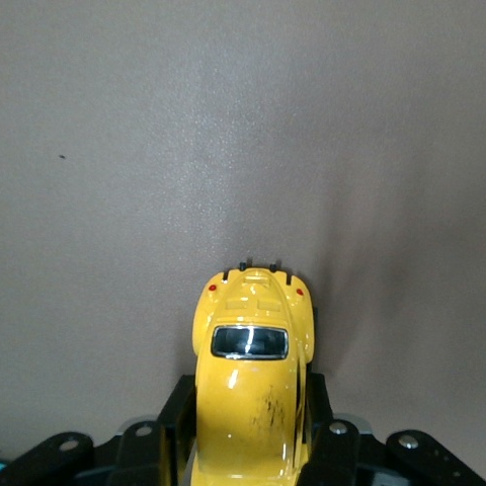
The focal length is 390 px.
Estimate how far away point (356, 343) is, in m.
0.167
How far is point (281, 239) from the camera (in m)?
0.162
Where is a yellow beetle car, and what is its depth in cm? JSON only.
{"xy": [253, 339], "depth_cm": 13.5}
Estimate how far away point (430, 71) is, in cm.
15.0
